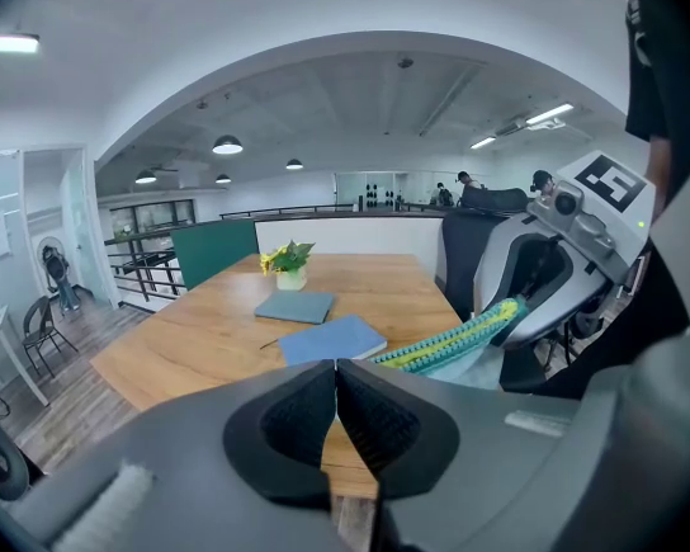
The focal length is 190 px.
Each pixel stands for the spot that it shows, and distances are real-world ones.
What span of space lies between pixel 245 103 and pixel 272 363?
4497mm

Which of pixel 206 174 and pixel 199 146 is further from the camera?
pixel 206 174

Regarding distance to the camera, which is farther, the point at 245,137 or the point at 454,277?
the point at 245,137

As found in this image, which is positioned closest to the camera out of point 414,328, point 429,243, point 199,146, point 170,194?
point 414,328

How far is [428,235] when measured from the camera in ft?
3.179

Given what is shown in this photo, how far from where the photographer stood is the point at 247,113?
2.953 meters

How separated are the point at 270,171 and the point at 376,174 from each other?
318.2 centimetres

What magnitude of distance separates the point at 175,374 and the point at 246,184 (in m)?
6.437

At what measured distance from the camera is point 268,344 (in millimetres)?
415

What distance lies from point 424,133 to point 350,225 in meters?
5.456

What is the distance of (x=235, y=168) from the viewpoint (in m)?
5.016

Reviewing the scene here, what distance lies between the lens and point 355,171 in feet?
16.660

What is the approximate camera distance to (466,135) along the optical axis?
164.50 inches

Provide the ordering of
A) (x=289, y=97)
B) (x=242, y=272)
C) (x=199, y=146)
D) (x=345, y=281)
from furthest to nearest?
(x=199, y=146) → (x=289, y=97) → (x=242, y=272) → (x=345, y=281)

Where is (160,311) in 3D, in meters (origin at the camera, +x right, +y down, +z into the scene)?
(-0.654, 0.138, 0.512)

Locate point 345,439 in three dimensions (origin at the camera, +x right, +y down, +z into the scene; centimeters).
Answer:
(0.3, 24.0, 23.4)

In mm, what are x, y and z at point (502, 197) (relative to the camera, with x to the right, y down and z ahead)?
(819, -392, 784)

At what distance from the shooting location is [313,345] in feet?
1.323

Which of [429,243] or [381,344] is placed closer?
[381,344]

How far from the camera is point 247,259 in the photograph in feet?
3.371

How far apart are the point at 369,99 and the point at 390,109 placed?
2.141 feet

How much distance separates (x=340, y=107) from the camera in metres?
3.290

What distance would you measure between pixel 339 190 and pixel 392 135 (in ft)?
7.443
